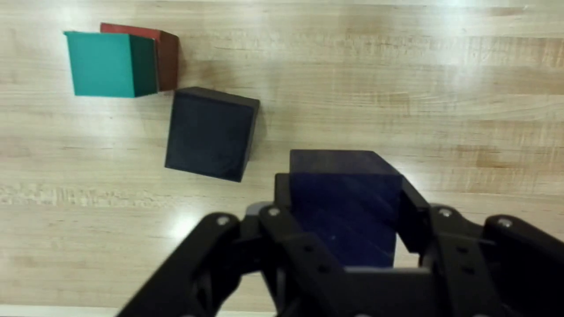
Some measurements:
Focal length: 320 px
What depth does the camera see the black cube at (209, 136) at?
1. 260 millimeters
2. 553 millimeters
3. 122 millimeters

1.

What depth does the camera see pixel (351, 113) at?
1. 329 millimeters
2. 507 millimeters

1.

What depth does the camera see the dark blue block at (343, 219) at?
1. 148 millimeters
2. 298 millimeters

1.

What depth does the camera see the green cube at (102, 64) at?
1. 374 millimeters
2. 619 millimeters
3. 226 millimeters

3.

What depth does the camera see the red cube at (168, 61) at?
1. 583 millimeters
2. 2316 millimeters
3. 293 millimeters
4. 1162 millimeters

3.

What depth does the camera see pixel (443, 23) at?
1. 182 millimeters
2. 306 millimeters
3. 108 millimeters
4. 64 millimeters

2.

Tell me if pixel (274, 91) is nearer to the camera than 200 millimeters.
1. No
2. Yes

1.

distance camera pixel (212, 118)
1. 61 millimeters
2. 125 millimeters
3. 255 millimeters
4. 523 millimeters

3.

